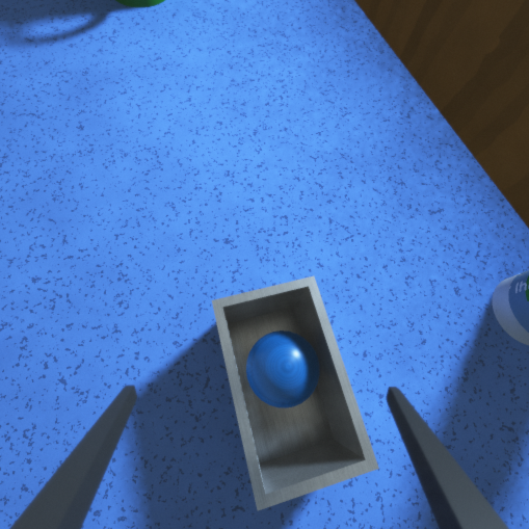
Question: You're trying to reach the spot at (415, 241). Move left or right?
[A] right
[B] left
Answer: A

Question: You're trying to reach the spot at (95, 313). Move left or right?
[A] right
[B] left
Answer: B

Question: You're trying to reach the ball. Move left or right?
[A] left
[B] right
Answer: B

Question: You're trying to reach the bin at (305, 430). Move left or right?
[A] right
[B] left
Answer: A

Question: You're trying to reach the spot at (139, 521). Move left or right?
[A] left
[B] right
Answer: A

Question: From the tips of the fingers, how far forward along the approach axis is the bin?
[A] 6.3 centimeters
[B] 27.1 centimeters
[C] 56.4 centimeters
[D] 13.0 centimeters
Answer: A

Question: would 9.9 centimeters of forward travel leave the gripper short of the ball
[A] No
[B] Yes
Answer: A

